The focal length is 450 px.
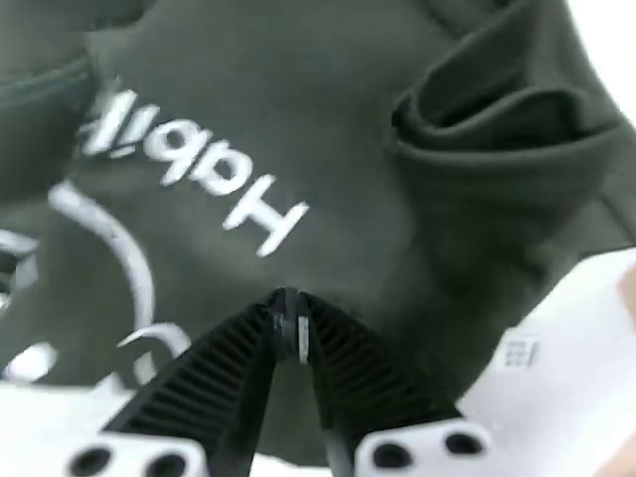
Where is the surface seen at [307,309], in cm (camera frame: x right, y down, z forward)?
(0.0, 2.0, 11.8)

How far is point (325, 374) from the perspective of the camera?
0.093m

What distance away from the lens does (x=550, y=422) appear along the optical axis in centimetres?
18.6

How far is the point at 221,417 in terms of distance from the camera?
3.25 inches

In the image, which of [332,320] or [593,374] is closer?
[332,320]

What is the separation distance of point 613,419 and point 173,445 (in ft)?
0.628

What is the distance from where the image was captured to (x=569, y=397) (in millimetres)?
178

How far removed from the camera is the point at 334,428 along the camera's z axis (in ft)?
0.274

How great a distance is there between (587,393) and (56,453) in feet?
0.607

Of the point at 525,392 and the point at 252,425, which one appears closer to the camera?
the point at 252,425

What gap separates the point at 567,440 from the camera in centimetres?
19.3

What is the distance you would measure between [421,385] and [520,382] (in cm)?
10.6

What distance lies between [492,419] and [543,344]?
43mm

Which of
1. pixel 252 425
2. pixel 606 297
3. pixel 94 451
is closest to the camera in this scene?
pixel 94 451

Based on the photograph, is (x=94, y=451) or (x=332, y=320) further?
(x=332, y=320)

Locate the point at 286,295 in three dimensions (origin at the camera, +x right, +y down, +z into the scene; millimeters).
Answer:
(-6, 17, 125)

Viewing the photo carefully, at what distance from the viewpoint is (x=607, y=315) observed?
0.157 meters

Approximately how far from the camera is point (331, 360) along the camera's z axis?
0.321 feet

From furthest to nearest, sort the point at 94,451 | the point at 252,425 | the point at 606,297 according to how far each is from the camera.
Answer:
the point at 606,297
the point at 252,425
the point at 94,451

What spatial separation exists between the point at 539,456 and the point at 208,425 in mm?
180

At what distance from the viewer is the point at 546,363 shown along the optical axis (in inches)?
6.63

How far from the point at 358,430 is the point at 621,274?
118 millimetres

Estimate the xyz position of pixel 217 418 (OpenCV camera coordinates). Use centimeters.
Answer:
(-1.6, 3.4, 8.2)
